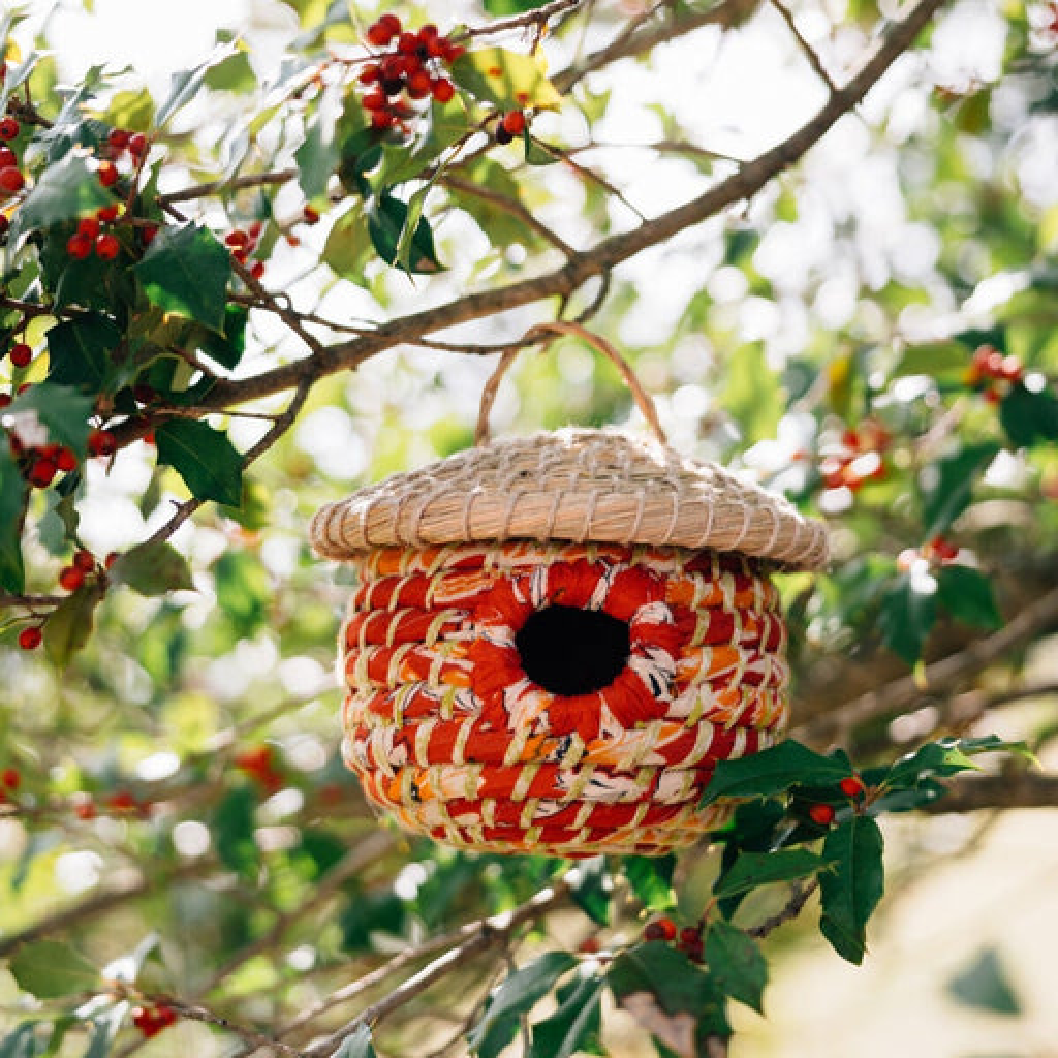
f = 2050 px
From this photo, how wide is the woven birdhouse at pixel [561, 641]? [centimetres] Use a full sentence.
Width-wise, the woven birdhouse at pixel [561, 641] comes in at 17 centimetres.
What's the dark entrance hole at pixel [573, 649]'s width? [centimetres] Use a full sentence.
The physical width of the dark entrance hole at pixel [573, 649] comes out to 4 centimetres.
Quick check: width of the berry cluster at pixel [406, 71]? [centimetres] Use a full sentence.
The width of the berry cluster at pixel [406, 71] is 4 centimetres.
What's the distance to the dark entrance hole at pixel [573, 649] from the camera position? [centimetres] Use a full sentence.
The z-distance from the camera to the dark entrance hole at pixel [573, 649] is 74 centimetres.
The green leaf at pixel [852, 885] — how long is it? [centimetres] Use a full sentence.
The actual length of the green leaf at pixel [852, 885] is close to 5 centimetres.
